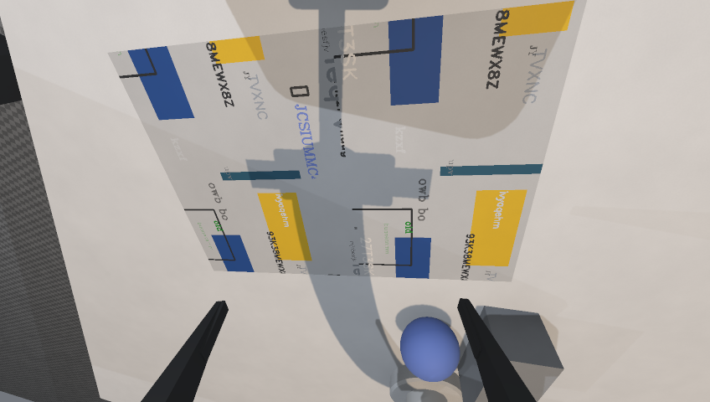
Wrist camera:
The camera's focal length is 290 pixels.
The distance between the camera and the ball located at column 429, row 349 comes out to 26 cm.
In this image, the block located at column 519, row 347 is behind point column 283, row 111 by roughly 4 cm.
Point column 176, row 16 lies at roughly 18 cm from the camera.
